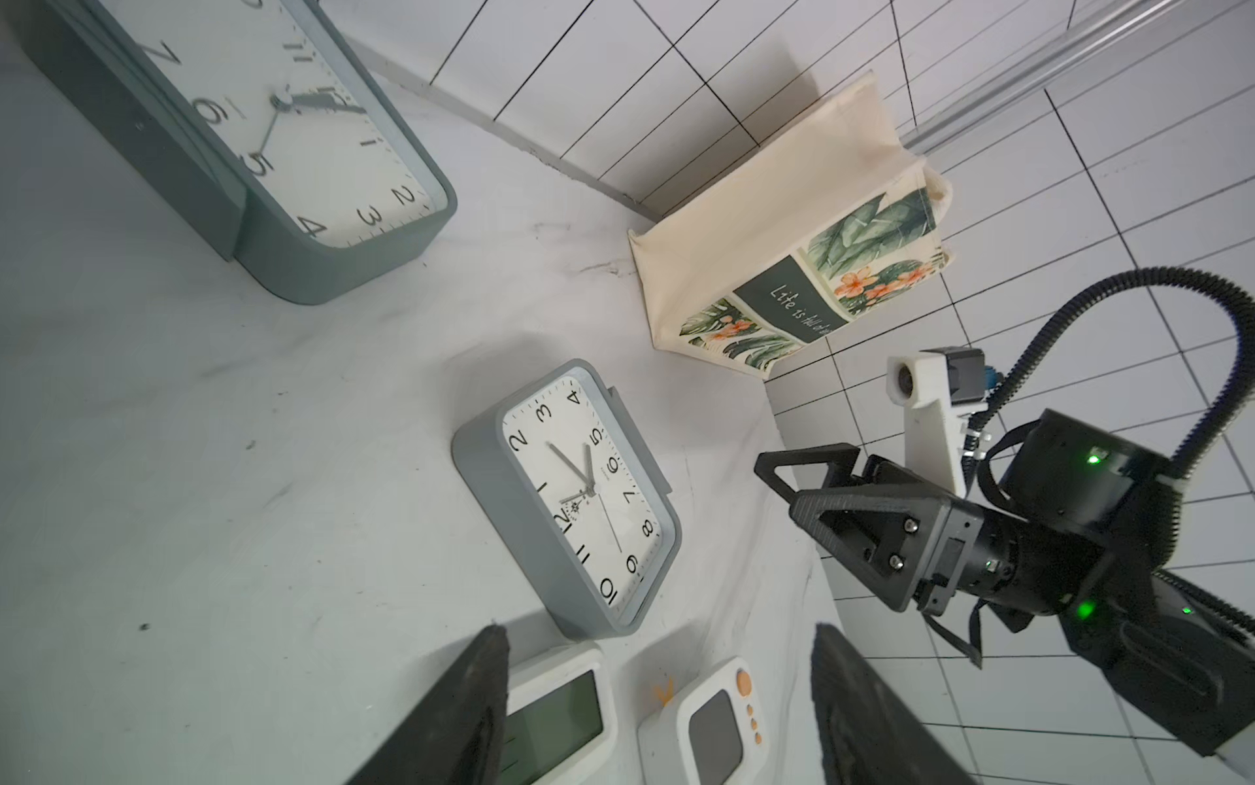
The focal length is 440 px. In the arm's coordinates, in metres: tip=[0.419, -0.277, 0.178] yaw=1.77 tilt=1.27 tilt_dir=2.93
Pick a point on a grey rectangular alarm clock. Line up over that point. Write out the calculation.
Grey rectangular alarm clock: at (584, 496)
Spot straight below the gripper: (338, 677)
Error right in the picture: about 0.098 m
Error up in the picture: about 0.096 m
Picture right, in the arm's axes = (cos(yaw), sin(yaw)) = (cos(1.77), sin(1.77)) = (-0.198, 0.980)
Picture up, in the arm's axes = (-sin(yaw), cos(yaw)) = (-0.980, -0.198)
Move = error right * picture right + error up * picture up = 0.098 * (-0.198, 0.980) + 0.096 * (-0.980, -0.198) = (-0.113, 0.077) m
Target = tip + move = (0.419, -0.277) + (-0.113, 0.077) = (0.306, -0.200) m
Length of the move = sqrt((-0.113)^2 + 0.077^2) = 0.137 m
Lined up already (within 0.02 m)? 0.137 >= 0.02, so no
